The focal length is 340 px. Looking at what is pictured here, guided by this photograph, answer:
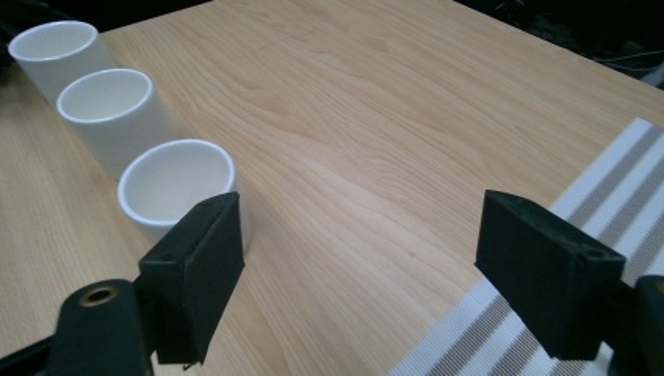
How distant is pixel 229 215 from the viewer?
0.09 metres

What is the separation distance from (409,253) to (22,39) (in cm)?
35.7

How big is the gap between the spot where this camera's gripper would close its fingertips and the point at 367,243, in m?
0.14

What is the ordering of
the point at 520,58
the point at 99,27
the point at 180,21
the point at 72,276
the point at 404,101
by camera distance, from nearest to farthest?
1. the point at 72,276
2. the point at 404,101
3. the point at 520,58
4. the point at 180,21
5. the point at 99,27

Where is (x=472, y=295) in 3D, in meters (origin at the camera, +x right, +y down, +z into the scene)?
(0.092, 0.070, 0.221)

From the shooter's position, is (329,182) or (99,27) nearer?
(329,182)

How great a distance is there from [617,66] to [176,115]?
2021 millimetres

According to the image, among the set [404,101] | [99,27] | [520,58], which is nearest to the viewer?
[404,101]

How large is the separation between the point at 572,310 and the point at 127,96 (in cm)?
30.0

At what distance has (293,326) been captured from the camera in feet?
0.68

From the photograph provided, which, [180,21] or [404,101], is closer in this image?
[404,101]

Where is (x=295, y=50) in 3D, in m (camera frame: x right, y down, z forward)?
(-0.043, -0.163, 0.405)

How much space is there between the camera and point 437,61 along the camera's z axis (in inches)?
15.62

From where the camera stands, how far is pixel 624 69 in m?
1.57

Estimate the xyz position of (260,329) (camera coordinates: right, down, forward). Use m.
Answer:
(-0.043, 0.086, 0.205)

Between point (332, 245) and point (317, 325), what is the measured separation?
5.6cm

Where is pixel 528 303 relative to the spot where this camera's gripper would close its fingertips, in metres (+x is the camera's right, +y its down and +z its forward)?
(0.036, 0.020, -0.035)

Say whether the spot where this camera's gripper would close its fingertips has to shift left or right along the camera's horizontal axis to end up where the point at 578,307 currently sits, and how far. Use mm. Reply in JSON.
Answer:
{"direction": "right", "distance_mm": 39}

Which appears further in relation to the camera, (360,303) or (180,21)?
(180,21)

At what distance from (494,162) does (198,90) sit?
298 millimetres

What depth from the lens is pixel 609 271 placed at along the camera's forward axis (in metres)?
0.06

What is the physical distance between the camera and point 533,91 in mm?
366

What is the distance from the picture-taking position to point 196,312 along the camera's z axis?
2.66 inches

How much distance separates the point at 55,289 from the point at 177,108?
18.6 cm

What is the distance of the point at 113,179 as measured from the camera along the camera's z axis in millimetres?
277

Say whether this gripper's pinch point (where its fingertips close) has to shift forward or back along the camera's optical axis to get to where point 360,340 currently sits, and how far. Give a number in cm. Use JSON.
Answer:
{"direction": "forward", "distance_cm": 9.0}

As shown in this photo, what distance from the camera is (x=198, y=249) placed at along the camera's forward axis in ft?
0.23
